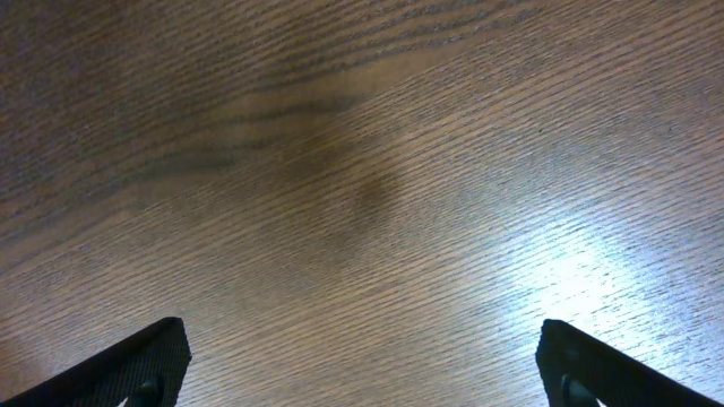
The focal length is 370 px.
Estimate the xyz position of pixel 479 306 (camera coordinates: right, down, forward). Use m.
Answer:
(0.052, 0.045, 0.157)

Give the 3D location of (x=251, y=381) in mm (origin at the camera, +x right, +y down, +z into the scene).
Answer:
(-49, 83, 168)

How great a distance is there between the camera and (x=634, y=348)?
15.8cm

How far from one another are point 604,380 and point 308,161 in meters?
0.115

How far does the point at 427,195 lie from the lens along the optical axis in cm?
14.9

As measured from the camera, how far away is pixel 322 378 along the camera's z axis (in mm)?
166

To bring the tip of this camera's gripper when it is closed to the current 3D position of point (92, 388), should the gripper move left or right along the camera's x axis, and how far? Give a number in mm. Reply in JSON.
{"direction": "left", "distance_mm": 46}

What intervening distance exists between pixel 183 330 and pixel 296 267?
0.216 ft

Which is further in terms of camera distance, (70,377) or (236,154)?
(236,154)

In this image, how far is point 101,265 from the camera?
160 mm

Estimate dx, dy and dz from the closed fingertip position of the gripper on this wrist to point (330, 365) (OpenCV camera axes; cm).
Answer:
(-1.2, 3.9, 7.0)

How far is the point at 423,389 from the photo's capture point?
165 millimetres

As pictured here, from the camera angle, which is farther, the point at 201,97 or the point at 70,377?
the point at 201,97

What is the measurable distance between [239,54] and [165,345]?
107 mm

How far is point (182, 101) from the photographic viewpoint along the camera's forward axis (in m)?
0.146

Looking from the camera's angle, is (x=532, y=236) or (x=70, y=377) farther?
(x=532, y=236)

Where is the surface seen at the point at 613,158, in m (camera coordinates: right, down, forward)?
(0.101, -0.017, 0.144)

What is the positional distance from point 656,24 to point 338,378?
0.191 m

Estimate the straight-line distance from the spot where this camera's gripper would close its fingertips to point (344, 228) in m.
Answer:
0.063

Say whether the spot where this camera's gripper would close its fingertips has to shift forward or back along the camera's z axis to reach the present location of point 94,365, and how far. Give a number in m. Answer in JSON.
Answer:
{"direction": "back", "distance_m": 0.028}

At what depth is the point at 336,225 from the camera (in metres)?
0.153

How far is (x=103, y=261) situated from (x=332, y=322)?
0.104m

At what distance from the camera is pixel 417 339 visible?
161 millimetres

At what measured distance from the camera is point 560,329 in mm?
85

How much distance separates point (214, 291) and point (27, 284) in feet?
0.282
